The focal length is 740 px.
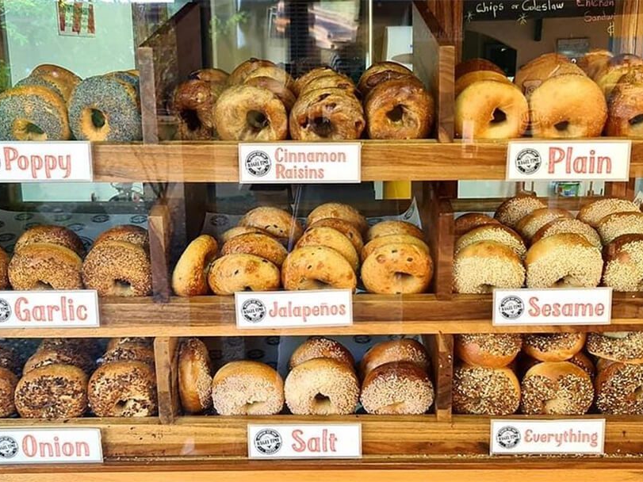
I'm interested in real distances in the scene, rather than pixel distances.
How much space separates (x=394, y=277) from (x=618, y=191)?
502 mm

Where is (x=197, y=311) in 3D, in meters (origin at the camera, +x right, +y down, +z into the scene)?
(-0.22, 0.12, 1.28)

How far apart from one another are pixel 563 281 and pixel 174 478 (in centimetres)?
78

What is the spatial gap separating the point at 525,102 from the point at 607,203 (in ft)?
1.03

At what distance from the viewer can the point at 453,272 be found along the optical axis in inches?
52.1

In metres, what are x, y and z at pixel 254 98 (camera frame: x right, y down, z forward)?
(-0.11, -0.24, 1.25)

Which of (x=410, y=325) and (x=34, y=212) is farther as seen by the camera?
(x=34, y=212)

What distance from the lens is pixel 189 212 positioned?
1363 millimetres

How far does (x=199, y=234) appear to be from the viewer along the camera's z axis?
1.40 m

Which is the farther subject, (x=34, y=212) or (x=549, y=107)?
(x=34, y=212)

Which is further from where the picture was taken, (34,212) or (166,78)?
(34,212)

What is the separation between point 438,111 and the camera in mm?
1241

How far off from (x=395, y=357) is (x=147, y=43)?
719 millimetres

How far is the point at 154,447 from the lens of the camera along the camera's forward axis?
135cm

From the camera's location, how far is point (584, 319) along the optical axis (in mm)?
1290

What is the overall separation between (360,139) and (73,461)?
78cm

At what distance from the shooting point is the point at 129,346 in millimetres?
1412

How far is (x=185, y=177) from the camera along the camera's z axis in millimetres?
1213

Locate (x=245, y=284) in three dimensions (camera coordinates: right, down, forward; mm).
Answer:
(-134, 77, 1300)

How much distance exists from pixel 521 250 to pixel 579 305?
0.15m

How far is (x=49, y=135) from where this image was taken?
1273 millimetres
